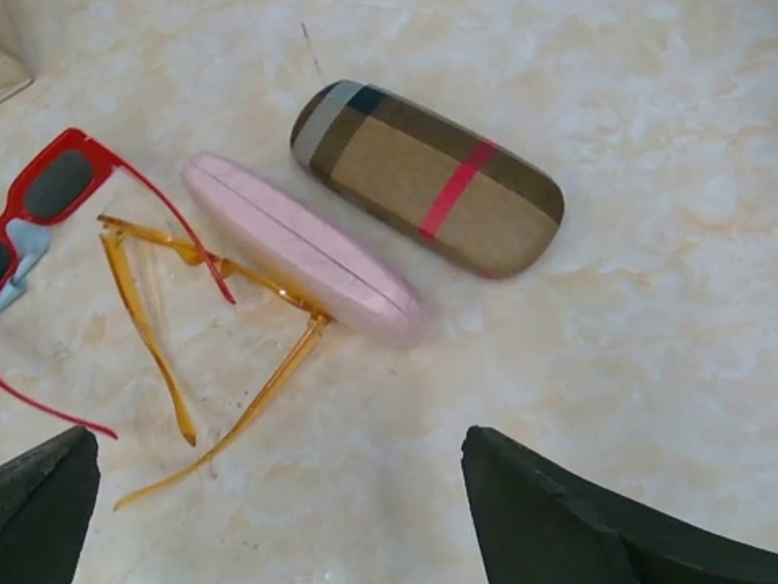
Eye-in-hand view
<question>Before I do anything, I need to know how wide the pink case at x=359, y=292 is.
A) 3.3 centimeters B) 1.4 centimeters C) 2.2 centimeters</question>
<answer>A</answer>
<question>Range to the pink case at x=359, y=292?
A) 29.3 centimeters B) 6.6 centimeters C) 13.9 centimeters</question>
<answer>A</answer>
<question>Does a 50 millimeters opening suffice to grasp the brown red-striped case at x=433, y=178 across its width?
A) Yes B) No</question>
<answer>B</answer>
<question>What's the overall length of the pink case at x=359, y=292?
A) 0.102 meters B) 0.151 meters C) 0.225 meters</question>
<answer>B</answer>
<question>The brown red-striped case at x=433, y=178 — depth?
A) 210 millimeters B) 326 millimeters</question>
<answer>B</answer>
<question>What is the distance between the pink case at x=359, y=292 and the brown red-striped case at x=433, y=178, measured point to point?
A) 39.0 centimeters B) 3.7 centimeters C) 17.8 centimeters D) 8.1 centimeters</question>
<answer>D</answer>
